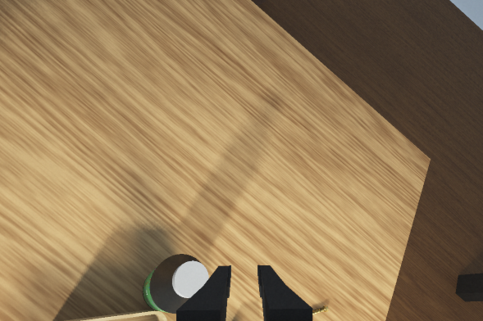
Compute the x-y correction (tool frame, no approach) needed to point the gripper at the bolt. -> right by 12.7 centimeters, down by 20.1 centimeters
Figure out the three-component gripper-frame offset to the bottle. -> left by 5.4 centimeters, down by 4.2 centimeters, forward by 6.4 centimeters
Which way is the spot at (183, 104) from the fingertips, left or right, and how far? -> left by 11.3 centimeters
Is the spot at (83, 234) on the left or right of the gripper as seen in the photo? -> left
